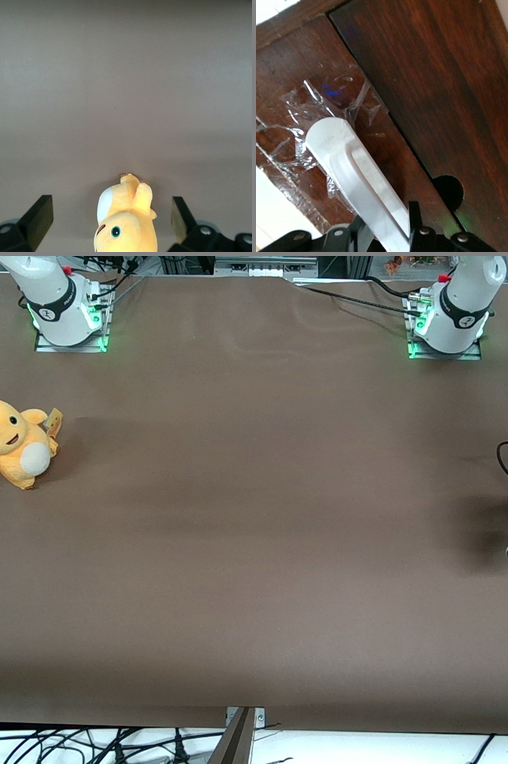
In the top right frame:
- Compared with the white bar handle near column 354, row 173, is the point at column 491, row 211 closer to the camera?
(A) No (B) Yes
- A
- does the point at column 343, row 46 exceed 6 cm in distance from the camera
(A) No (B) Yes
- B
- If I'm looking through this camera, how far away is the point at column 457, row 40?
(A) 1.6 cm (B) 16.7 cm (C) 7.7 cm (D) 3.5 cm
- B
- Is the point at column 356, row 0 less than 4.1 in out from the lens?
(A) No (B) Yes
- A
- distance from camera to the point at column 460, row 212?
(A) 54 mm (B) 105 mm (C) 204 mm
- C
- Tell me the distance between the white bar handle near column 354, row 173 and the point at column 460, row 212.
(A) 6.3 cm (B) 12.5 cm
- B
